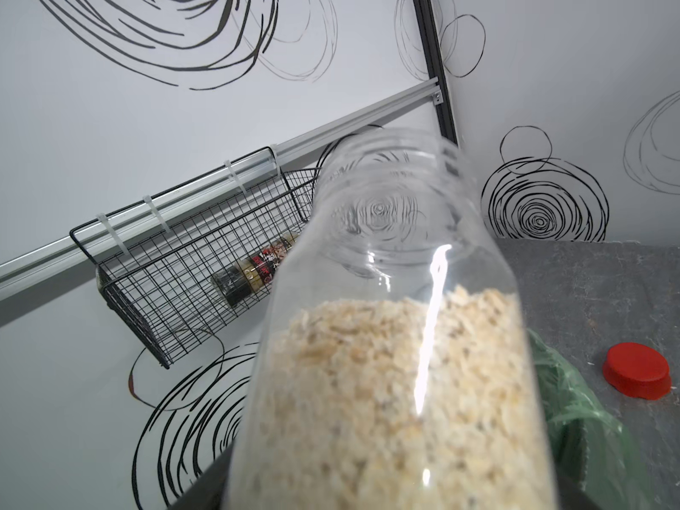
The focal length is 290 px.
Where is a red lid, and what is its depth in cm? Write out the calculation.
Position in the image: (635, 367)
Endpoints: (633, 396), (642, 344)
Size in the image = √((642 - 633)² + (396 - 344)²) = 53 px
True size ≈ 7.1 cm
Depth = focal length · true size / size in the image = 290 · 7.1 / 53 = 38.8 cm
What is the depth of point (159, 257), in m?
0.337
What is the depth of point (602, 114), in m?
0.589
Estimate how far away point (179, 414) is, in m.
0.416
